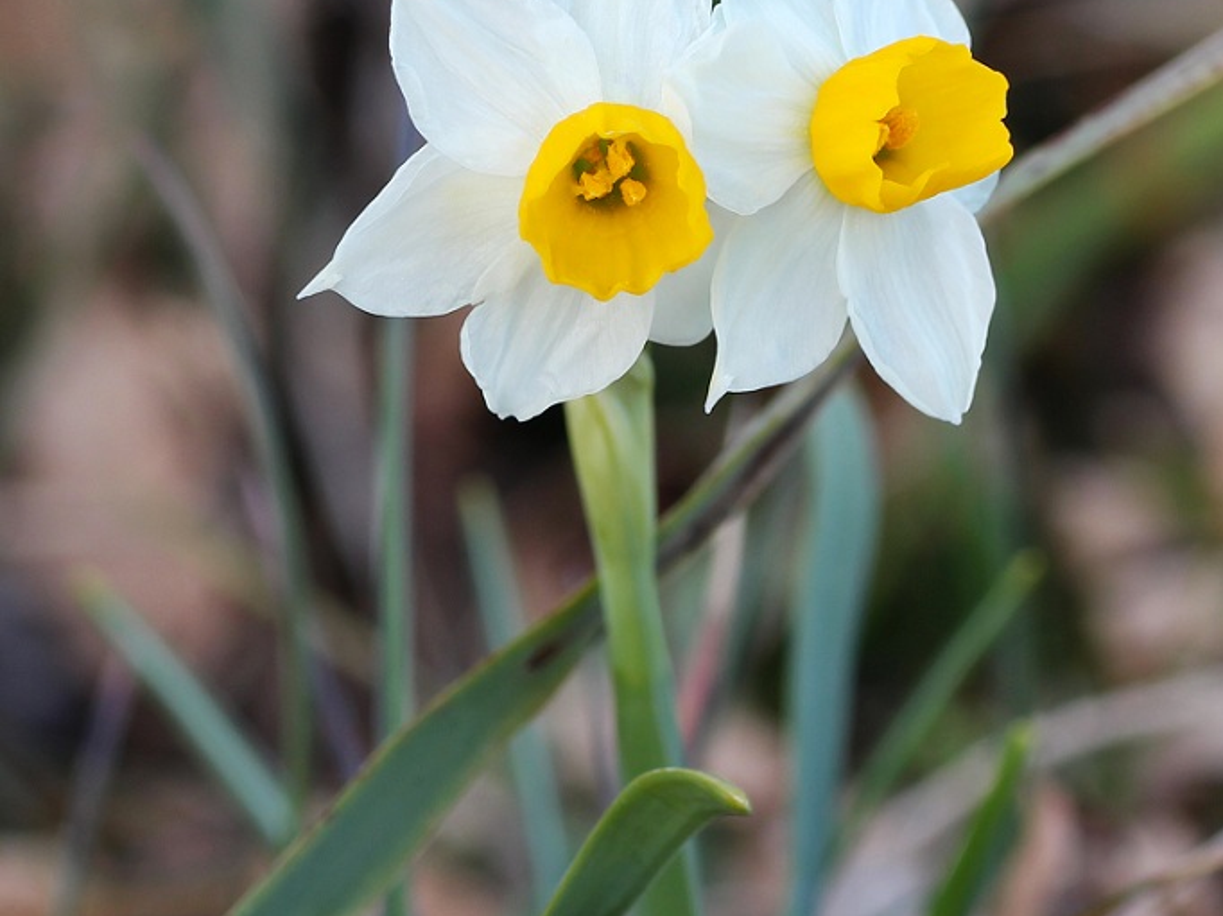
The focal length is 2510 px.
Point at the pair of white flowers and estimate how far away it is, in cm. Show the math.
Pixel: (693, 156)
Endpoints: (372, 201), (1006, 151)
Apparent span = √((1006 − 372)² + (201 − 151)²) = 636 px
Actual span ≈ 4.3 cm
Distance from the camera = focal length × actual span ÷ apparent span = 2510 × 4.3 ÷ 636 = 17.0 cm
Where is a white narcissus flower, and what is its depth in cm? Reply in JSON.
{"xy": [551, 160], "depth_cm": 16.8}
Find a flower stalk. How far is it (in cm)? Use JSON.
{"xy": [676, 890], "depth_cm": 19.3}
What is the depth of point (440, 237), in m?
0.17
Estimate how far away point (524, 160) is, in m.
0.17
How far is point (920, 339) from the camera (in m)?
0.18
